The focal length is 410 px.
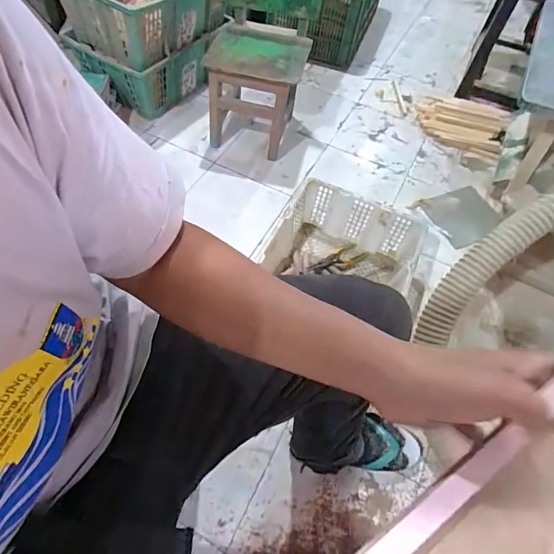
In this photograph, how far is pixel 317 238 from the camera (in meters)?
1.235

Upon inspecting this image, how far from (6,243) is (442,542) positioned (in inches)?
12.74

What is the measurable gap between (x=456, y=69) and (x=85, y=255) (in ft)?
6.143

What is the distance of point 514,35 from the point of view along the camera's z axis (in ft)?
5.519

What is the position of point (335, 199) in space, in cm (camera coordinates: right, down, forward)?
(16.2, -22.6, 116.2)

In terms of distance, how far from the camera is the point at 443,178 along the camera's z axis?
140.3 centimetres

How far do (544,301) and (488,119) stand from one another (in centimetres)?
70.1

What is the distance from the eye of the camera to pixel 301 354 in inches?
13.00

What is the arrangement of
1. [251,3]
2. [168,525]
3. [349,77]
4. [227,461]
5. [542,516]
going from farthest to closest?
1. [349,77]
2. [251,3]
3. [227,461]
4. [168,525]
5. [542,516]

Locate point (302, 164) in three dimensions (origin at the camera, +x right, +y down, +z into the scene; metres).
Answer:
(0.084, -0.396, 1.399)

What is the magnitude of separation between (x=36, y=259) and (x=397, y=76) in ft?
6.191

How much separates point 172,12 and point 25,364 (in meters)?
1.323

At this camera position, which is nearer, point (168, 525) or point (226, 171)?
point (168, 525)

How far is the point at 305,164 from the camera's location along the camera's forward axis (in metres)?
1.398

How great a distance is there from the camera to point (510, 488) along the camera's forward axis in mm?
304

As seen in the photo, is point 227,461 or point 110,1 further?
point 110,1

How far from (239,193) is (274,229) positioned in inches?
14.25

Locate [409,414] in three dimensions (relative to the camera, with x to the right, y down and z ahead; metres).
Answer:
(0.095, 0.098, 0.312)

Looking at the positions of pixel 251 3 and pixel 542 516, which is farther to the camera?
pixel 251 3

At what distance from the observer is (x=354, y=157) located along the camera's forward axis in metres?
1.455

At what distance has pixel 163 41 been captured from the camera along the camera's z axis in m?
1.292

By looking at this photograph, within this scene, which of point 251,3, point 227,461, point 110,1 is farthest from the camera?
point 251,3

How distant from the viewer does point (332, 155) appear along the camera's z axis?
1.439m
